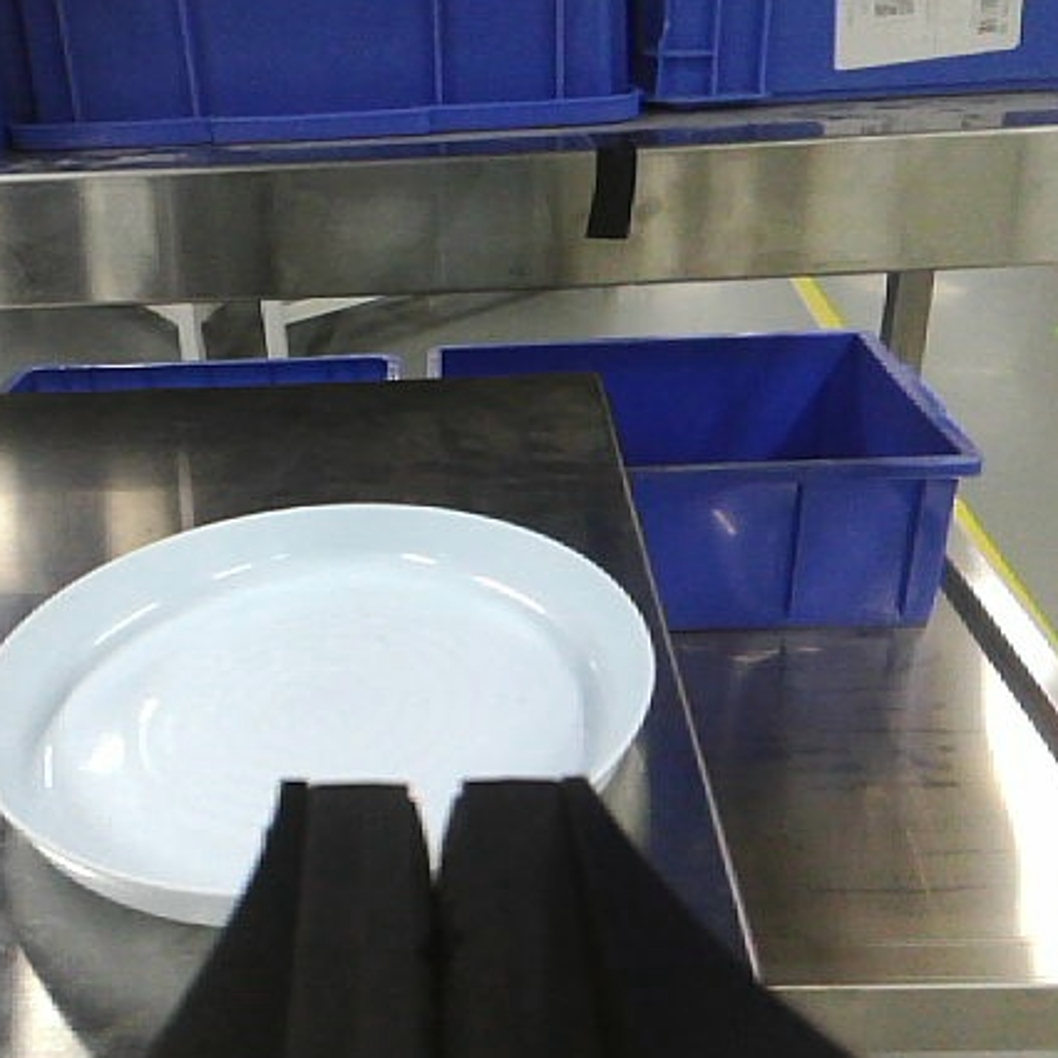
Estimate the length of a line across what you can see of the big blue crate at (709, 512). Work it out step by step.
Actual size ≈ 26.0 cm
Endpoints: (706, 337), (711, 625)
Size in the image = √((711 − 706)² + (625 − 337)²) = 288 px
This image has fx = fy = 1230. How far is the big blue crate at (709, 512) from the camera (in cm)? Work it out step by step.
Distance = focal length × actual size ÷ size in the image = 1230 × 26.0 ÷ 288 = 111.0 cm
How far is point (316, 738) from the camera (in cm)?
35.0
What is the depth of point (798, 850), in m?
0.861
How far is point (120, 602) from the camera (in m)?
0.390
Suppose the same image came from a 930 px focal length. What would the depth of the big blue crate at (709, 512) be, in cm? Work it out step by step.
Distance = focal length × actual size ÷ size in the image = 930 × 26.0 ÷ 288 = 84.0 cm
